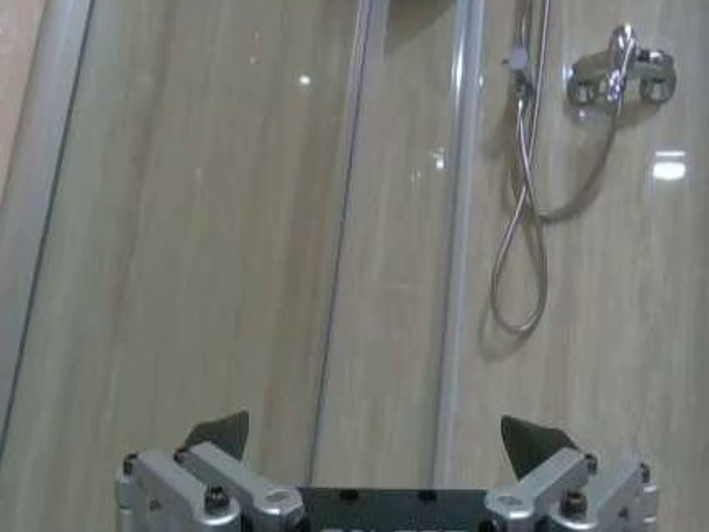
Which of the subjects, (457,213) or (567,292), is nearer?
(457,213)

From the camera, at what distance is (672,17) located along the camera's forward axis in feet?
3.46

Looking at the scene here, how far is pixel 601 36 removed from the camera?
1.10 m

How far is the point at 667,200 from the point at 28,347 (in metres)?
1.04

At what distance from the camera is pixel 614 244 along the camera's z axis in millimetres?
1025

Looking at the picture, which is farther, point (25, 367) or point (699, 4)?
point (699, 4)

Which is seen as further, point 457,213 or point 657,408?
point 657,408

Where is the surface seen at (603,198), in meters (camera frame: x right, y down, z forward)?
(0.485, -0.099, 1.048)

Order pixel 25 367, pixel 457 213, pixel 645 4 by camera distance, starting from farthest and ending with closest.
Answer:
pixel 645 4, pixel 25 367, pixel 457 213

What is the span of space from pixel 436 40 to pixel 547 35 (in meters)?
0.81

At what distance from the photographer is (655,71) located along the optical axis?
40.56 inches

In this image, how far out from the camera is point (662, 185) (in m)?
1.02

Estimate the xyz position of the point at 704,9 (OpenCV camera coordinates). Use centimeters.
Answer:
(67.9, -37.5, 103.2)

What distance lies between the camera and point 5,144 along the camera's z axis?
0.49 meters

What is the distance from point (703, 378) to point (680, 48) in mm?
480

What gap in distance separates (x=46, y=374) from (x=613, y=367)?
90.9 cm

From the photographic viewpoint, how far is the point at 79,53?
52.9cm

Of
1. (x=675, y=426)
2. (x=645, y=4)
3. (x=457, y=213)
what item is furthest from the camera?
(x=645, y=4)

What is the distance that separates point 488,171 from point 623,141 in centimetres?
26.0

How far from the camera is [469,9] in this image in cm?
43.7

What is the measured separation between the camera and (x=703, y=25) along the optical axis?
1030mm

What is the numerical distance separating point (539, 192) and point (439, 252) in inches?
29.47

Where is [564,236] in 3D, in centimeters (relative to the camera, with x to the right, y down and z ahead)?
(41.2, -4.4, 105.8)
